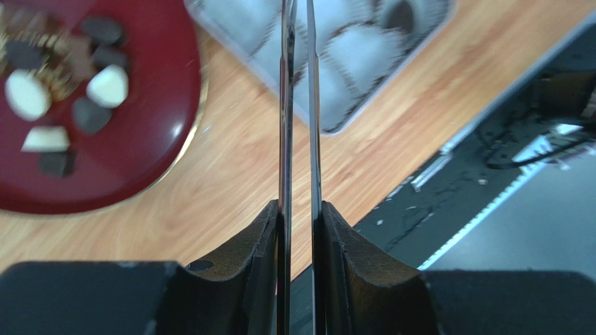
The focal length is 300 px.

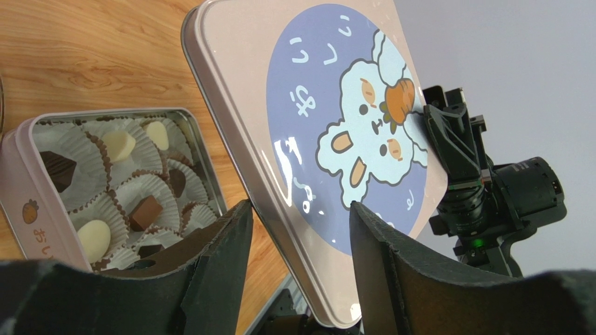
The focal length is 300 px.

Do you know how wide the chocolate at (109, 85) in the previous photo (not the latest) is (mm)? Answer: About 41 millimetres
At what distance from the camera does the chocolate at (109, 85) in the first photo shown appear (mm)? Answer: About 277 millimetres
